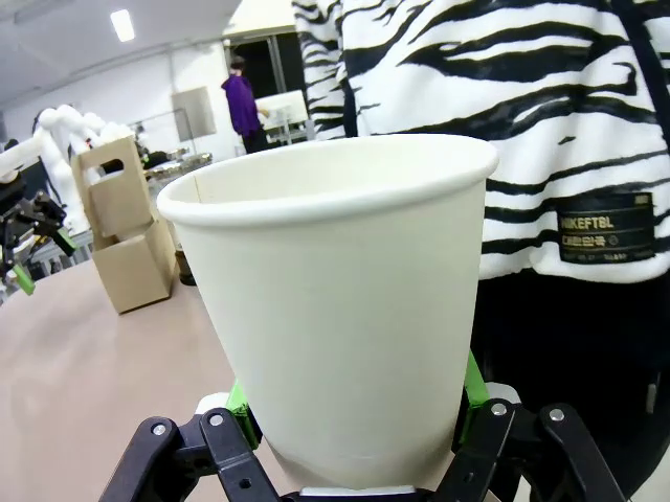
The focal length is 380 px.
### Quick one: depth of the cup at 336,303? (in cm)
6.8 cm

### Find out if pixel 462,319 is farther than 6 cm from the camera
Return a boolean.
true

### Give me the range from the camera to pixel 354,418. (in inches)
3.3 in

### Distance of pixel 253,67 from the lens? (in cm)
546.8 cm

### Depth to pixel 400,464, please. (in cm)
9.4 cm

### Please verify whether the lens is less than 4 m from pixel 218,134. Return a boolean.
false

